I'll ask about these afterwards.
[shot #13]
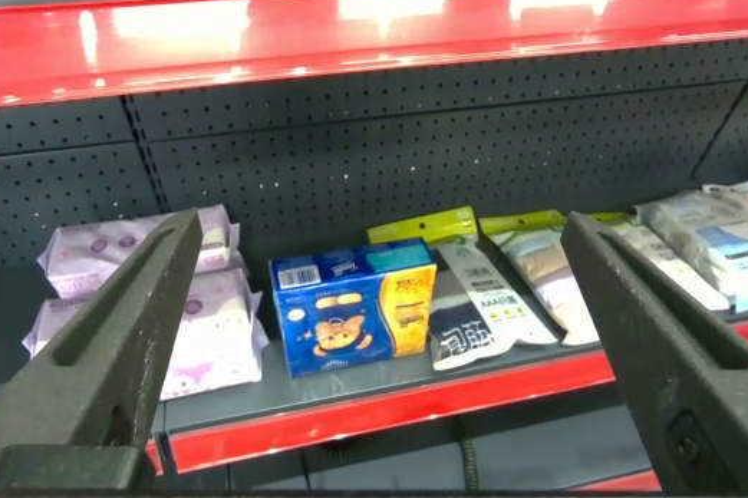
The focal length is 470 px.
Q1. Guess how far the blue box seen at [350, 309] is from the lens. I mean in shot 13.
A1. I'd estimate 47.4 centimetres.

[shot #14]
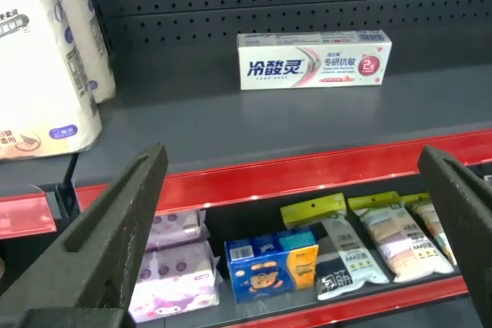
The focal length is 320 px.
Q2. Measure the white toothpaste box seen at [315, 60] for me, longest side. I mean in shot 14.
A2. That's around 19.3 centimetres.

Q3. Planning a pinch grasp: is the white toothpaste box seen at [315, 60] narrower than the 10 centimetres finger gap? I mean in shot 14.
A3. yes

